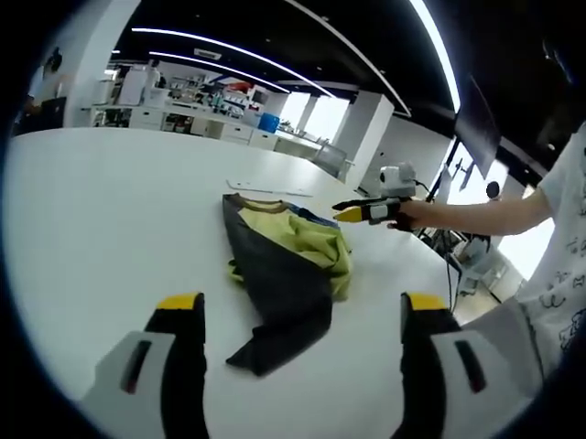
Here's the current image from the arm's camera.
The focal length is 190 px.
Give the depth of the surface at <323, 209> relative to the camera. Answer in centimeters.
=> 59.8 cm.
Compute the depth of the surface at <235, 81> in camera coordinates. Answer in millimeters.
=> 5468 mm.
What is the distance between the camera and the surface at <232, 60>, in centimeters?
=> 466.9 cm.
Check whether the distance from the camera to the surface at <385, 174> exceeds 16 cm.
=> Yep.
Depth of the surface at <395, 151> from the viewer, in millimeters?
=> 4748 mm.
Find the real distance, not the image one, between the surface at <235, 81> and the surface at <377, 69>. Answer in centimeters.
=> 515.5 cm.
